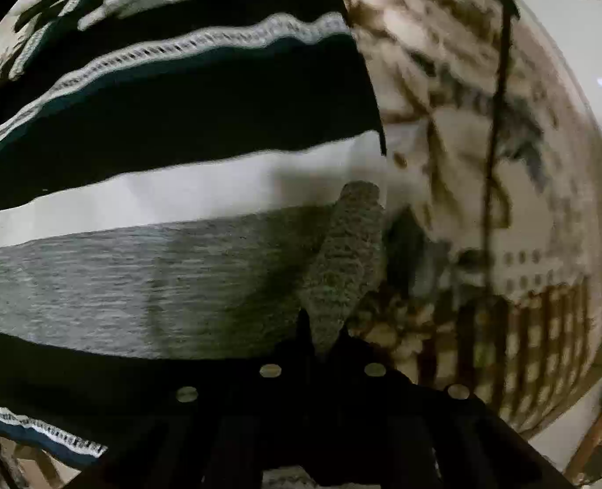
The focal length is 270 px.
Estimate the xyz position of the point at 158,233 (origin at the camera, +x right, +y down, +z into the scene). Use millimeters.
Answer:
(-74, -6, 125)

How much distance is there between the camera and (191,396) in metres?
0.068

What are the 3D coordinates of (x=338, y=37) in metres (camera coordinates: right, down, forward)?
(0.023, -0.140, 0.141)

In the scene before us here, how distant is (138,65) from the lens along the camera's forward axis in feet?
0.432

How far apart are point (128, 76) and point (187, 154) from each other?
0.297ft

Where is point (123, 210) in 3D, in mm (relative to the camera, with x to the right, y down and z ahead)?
(-98, -19, 124)

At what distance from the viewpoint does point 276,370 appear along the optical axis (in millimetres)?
86

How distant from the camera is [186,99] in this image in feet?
0.432

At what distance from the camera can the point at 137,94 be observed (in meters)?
0.130

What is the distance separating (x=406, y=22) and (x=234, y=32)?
13.0 centimetres

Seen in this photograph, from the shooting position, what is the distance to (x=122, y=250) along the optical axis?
0.403 ft

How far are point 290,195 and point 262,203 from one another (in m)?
0.014

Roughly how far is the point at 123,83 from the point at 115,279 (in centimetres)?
13.1

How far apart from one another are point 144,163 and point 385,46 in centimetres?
17.1

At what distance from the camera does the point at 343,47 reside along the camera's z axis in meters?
0.141

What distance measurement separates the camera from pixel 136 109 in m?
0.129

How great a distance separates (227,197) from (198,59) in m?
0.100

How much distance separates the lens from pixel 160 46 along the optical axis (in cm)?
13.3
